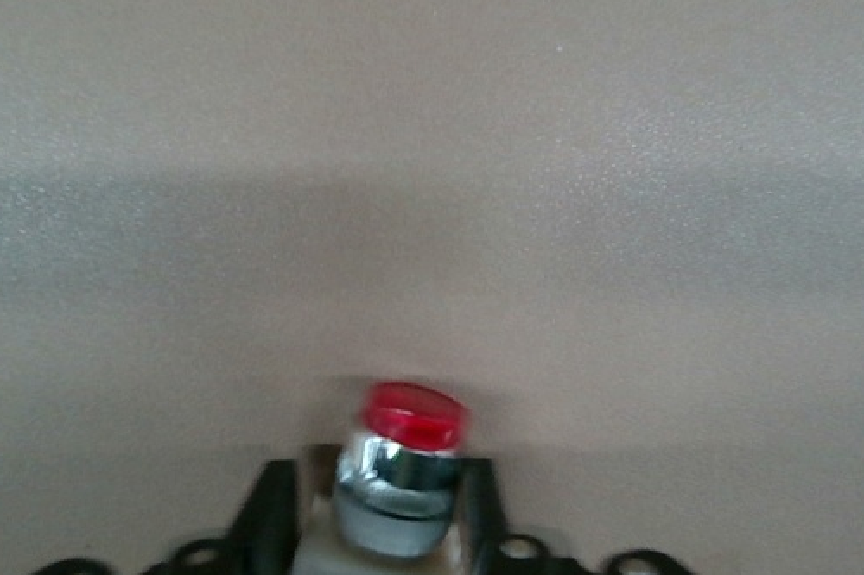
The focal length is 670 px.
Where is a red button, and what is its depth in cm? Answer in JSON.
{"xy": [415, 417], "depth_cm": 14.4}
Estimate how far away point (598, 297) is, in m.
0.163
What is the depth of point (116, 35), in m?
0.156
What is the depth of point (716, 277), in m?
0.163
